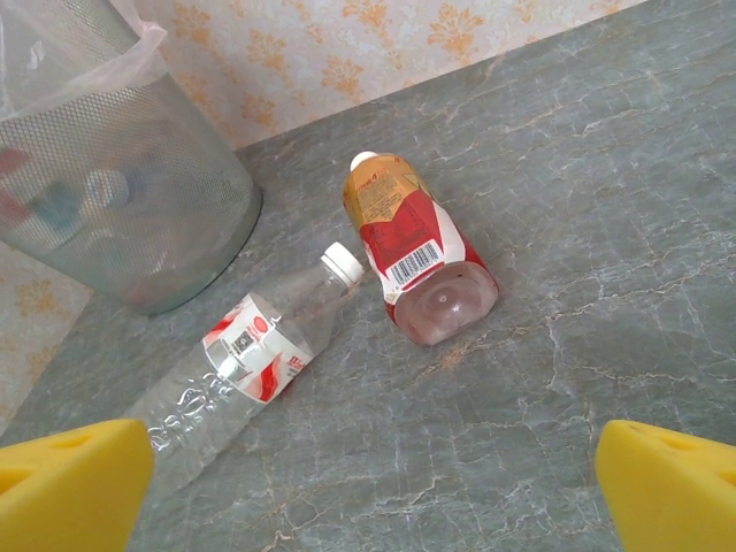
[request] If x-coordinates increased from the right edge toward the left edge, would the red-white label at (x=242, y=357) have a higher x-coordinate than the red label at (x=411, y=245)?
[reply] Yes
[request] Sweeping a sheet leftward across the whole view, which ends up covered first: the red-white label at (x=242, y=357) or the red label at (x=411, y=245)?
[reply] The red label
